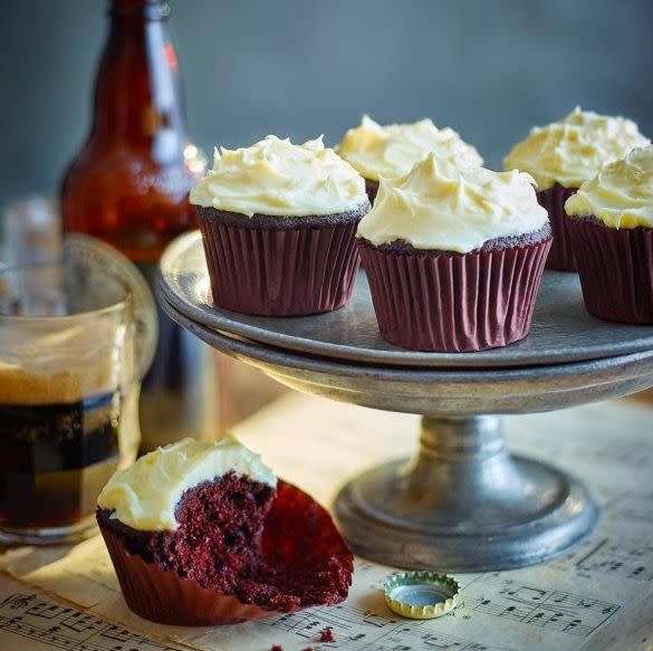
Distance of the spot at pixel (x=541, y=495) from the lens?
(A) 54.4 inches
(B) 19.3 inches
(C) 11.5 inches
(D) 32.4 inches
(D) 32.4 inches
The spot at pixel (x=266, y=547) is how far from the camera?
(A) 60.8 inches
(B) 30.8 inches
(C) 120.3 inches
(B) 30.8 inches
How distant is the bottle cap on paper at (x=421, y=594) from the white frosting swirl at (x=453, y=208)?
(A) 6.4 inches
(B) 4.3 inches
(A) 6.4 inches
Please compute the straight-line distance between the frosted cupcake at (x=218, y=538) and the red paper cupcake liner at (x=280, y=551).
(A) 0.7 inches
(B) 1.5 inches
(B) 1.5 inches
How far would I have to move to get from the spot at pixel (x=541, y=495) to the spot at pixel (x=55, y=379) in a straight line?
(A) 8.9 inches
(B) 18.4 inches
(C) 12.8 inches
(A) 8.9 inches
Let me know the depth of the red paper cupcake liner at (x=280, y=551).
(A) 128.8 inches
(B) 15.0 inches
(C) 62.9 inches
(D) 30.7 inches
(D) 30.7 inches
